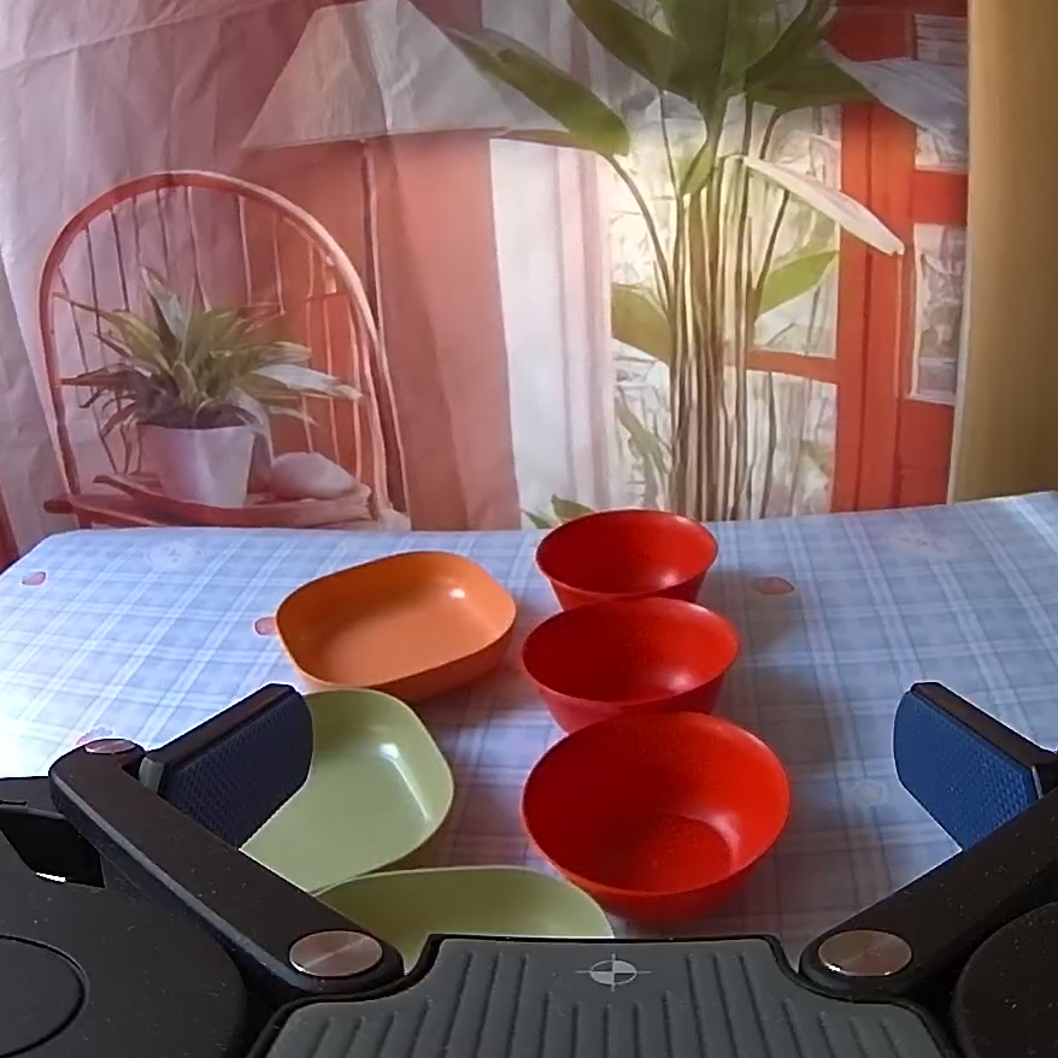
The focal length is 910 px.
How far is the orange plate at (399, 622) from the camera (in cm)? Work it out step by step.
Real span ≈ 15.3 cm
Edges: (293, 663), (511, 596)
Span in the image = √((511 - 293)² + (663 - 596)²) = 228 px
Distance from the camera = focal length · real span / span in the image = 910 · 15.3 / 228 = 61.1 cm
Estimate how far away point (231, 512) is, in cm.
88.8
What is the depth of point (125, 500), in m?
0.92
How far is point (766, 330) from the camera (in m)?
0.75
